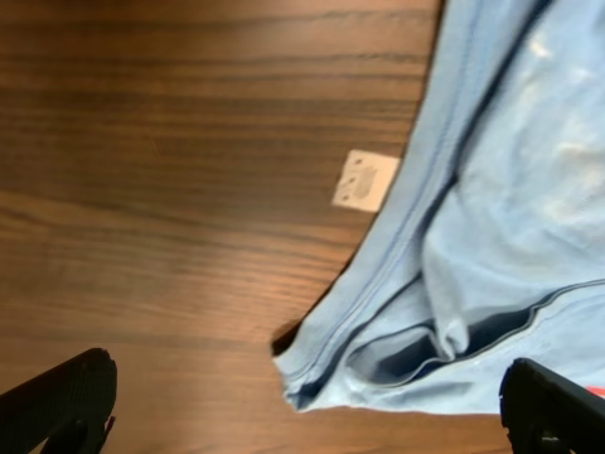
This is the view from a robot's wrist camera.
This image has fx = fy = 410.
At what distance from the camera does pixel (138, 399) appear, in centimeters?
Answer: 23.2 centimeters
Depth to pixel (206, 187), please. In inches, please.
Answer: 6.9 inches
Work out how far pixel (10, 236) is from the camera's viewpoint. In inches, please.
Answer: 6.9 inches
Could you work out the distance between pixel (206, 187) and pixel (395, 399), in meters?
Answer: 0.172 meters
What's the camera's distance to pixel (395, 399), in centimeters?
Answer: 24.7 centimeters
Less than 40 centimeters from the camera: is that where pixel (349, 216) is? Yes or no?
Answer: yes
